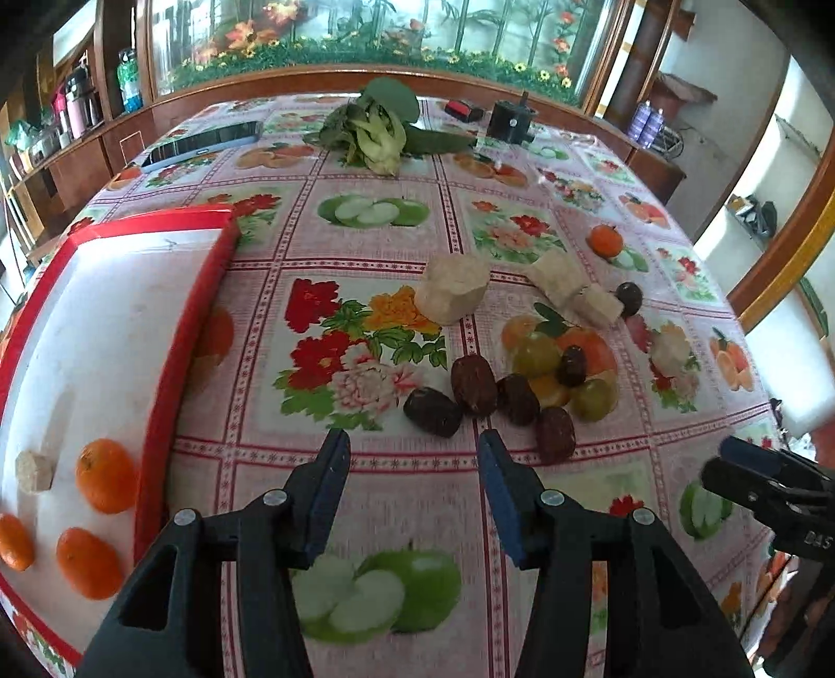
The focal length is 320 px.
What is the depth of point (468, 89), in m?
0.86
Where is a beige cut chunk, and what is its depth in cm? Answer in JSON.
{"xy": [453, 283], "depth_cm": 16.3}
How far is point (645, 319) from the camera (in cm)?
22.1
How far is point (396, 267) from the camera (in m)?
0.20
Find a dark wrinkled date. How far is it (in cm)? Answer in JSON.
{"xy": [474, 382], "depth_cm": 14.8}
